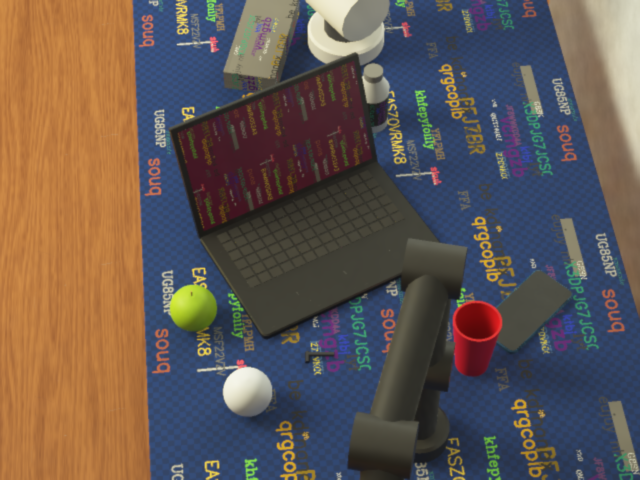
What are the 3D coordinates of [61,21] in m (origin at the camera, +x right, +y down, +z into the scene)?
(-0.630, -0.532, 3.566)

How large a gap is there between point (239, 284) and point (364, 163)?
0.295 metres

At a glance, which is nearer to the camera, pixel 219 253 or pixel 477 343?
pixel 477 343

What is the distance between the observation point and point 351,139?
88.30 inches

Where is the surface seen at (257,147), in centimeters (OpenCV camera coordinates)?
(-9.3, -13.7, 217.0)

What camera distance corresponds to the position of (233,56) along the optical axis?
239.0cm

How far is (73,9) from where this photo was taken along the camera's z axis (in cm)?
359.2

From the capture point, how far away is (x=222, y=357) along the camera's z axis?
2.076 m

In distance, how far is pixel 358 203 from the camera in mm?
2231

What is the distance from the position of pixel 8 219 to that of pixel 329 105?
1.219 m

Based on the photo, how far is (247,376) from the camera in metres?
1.978

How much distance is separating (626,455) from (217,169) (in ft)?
2.334

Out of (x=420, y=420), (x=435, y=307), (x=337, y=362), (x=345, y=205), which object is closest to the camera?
(x=435, y=307)

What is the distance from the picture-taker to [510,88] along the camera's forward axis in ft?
7.859

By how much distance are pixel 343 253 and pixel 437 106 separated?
345 millimetres

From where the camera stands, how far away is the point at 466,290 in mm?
2146

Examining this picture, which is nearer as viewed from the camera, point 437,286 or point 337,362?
point 437,286
